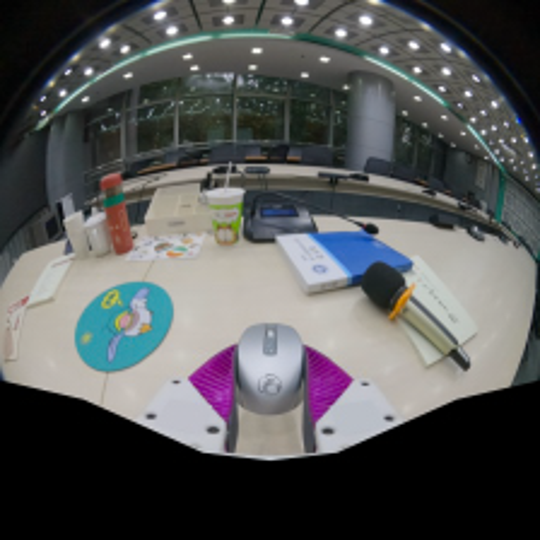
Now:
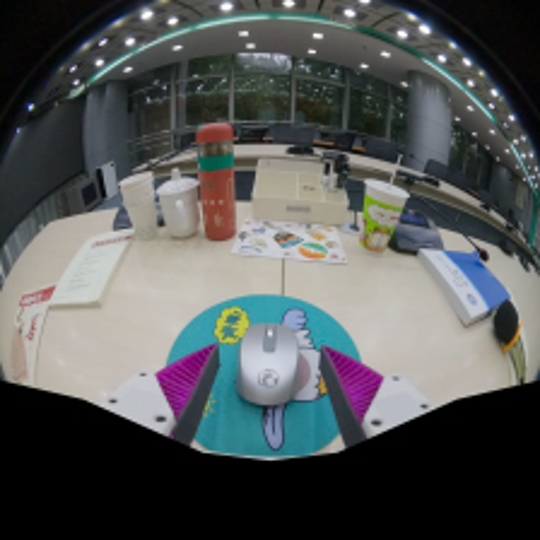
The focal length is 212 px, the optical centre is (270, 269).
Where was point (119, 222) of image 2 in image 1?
[68, 249]
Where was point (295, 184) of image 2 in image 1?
[177, 204]
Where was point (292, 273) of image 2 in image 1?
[155, 268]
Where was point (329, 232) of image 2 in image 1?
[197, 237]
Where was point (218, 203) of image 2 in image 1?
[115, 228]
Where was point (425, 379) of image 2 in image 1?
[227, 334]
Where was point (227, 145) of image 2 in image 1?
[119, 187]
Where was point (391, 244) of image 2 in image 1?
[247, 237]
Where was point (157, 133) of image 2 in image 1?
[112, 162]
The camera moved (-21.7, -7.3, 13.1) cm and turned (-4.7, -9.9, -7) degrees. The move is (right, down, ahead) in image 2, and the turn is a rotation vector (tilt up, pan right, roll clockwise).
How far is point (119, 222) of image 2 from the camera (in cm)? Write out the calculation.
In image 1: (68, 249)
Lens distortion: too large to triangulate
Estimated depth ≈ 44.9 cm
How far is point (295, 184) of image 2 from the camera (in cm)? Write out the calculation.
In image 1: (177, 204)
Lens distortion: too large to triangulate
Estimated depth ≈ 48.2 cm
